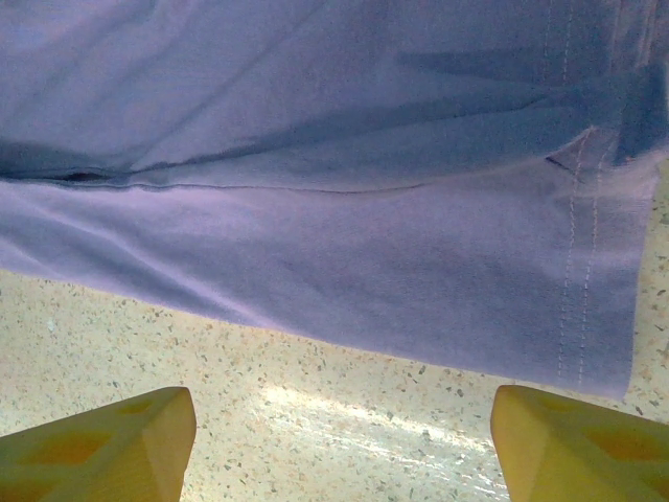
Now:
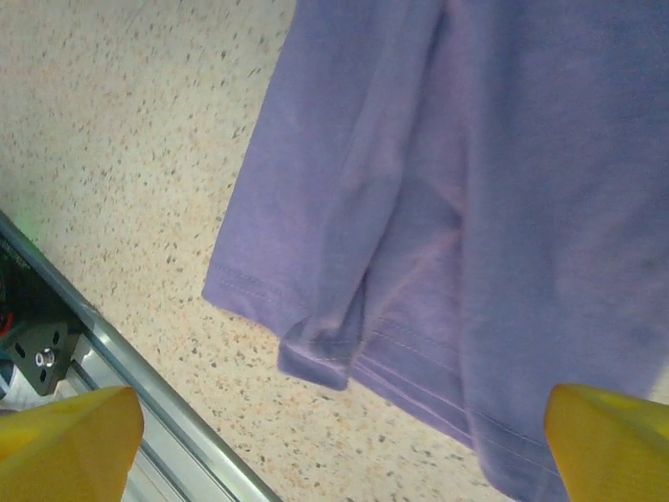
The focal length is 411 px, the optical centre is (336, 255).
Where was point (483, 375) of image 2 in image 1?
out of view
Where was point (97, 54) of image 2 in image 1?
out of view
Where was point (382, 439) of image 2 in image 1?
out of view
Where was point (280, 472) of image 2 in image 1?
out of view
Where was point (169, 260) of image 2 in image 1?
out of view
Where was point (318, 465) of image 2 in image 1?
out of view
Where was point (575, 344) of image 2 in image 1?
out of view
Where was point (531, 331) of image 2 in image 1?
out of view
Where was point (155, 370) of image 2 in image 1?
out of view
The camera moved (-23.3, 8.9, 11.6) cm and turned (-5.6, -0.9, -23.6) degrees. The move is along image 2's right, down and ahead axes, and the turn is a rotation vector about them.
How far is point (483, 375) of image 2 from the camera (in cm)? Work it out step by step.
In image 1: out of view, so can't triangulate
Depth by eye ≈ 15.3 cm
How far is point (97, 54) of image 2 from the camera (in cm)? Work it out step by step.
In image 1: out of view, so can't triangulate
Depth by eye ≈ 28.1 cm
